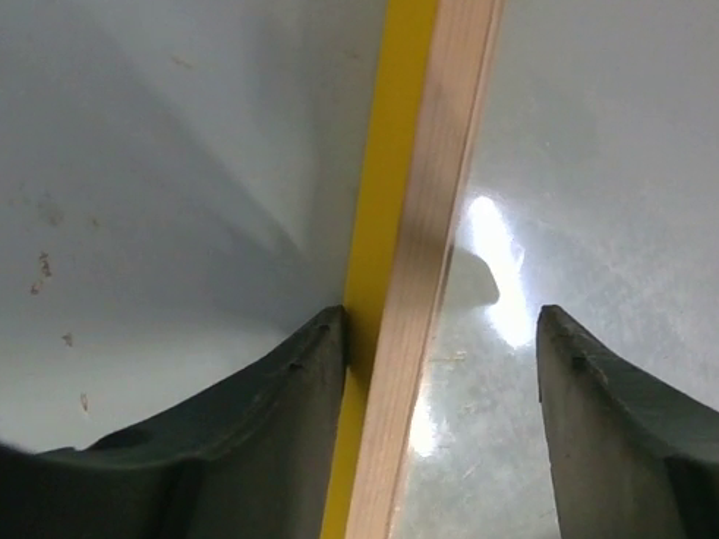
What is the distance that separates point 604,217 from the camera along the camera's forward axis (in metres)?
0.178

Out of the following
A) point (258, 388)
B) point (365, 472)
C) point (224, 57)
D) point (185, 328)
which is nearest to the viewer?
point (258, 388)

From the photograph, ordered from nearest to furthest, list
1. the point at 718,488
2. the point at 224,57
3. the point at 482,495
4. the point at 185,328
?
the point at 718,488, the point at 224,57, the point at 185,328, the point at 482,495

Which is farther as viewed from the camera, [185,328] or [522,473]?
[522,473]

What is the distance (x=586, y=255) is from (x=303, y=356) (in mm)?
105

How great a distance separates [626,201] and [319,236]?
0.095 metres

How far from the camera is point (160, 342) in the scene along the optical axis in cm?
13.9

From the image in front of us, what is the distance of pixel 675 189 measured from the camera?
0.185 meters

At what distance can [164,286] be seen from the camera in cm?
13.4

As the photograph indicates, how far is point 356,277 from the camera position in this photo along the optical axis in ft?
0.479

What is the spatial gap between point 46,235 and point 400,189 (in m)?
0.066

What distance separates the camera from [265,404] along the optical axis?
0.300 ft

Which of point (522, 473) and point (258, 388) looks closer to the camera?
point (258, 388)

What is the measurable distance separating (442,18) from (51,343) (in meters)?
0.098

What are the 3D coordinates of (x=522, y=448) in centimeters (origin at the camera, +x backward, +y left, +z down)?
(-20.7, -5.4, 6.0)

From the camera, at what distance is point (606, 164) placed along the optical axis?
169 millimetres

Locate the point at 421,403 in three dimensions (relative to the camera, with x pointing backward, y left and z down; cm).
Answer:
(-17.8, -1.8, 3.8)

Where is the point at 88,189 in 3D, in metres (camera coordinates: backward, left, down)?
(-0.121, 0.048, -0.015)

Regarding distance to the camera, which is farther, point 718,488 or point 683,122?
point 683,122

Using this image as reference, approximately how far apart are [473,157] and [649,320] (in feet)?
0.337

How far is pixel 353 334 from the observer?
14.9 centimetres

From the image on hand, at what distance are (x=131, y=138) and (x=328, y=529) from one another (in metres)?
0.107

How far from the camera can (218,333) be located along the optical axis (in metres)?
0.144
